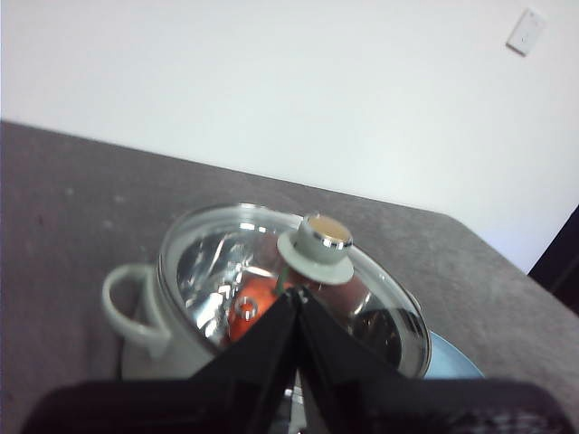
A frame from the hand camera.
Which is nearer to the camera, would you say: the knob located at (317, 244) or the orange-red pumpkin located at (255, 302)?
the knob
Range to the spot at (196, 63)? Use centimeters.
72.8 centimeters
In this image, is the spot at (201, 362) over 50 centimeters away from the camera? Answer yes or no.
no
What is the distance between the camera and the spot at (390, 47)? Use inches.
33.5 inches
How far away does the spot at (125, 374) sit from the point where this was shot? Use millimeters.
326 millimeters
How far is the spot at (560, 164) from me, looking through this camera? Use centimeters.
125.5 centimeters
